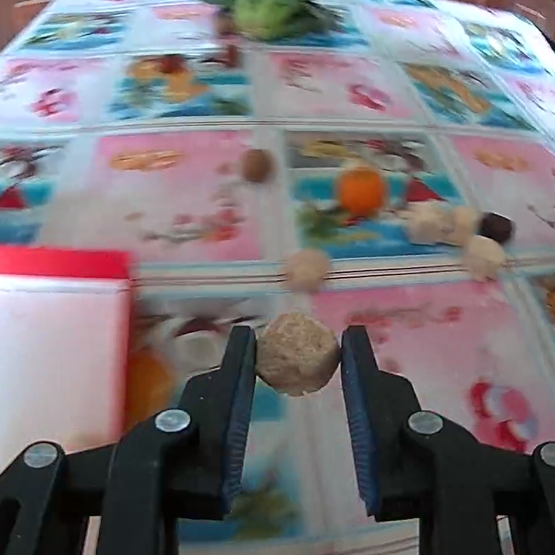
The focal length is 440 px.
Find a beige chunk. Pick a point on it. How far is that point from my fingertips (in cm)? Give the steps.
Where the fingertips would meet: pixel (294, 344), depth ≈ 13.1 cm
Beige chunk: pixel (298, 350), depth ≈ 11.5 cm
Ahead = object depth - fingertip depth = 11.5 - 13.1 = -1.6 cm
Right of the fingertips ≈ 0.1 cm
Down from the fingertips ≈ -0.2 cm
Total distance = √(ahead² + right² + down²) = √((-1.6)² + 0.1² + (-0.2)²) = 1.6 cm
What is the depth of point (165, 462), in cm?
6.6
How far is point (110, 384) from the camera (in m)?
0.176
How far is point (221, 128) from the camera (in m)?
0.332
